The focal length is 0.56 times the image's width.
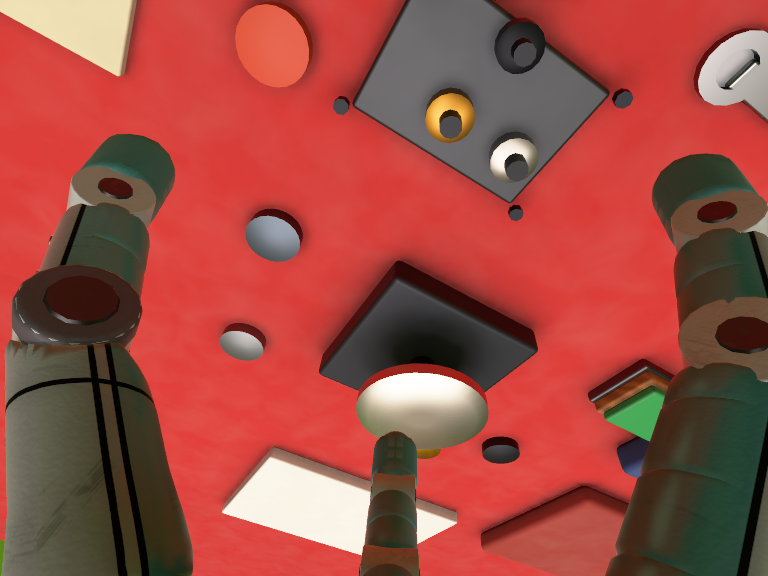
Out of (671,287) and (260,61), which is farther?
(671,287)

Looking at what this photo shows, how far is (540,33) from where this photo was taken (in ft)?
0.76

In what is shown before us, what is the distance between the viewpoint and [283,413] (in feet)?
1.74

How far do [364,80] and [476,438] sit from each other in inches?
16.69

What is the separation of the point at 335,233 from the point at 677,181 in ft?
0.94

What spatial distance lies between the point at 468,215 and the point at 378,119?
10.1 centimetres

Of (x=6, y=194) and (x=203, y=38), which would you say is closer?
(x=203, y=38)

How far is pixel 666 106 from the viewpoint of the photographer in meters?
0.27

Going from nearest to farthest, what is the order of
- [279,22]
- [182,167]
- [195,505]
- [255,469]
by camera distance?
1. [279,22]
2. [182,167]
3. [255,469]
4. [195,505]

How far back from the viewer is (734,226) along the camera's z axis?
2.84 inches

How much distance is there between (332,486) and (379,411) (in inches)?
12.08

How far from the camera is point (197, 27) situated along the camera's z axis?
10.45 inches

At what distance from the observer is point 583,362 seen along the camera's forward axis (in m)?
0.43

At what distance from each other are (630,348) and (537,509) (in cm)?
33.3

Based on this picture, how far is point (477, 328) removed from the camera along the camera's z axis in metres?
0.37

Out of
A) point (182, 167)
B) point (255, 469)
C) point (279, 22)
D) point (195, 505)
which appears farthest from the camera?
point (195, 505)

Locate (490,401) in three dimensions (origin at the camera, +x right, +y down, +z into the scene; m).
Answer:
(0.117, 0.124, 0.481)

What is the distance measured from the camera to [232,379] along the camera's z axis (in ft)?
1.62

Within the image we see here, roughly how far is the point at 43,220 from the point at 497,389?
451 millimetres

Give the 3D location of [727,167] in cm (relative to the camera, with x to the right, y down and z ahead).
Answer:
(6.6, -2.3, 8.4)

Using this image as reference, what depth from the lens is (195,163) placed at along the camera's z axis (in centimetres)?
32.4

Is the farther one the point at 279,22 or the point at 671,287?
the point at 671,287

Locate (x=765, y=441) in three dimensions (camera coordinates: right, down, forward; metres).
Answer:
(0.042, 0.017, 0.049)
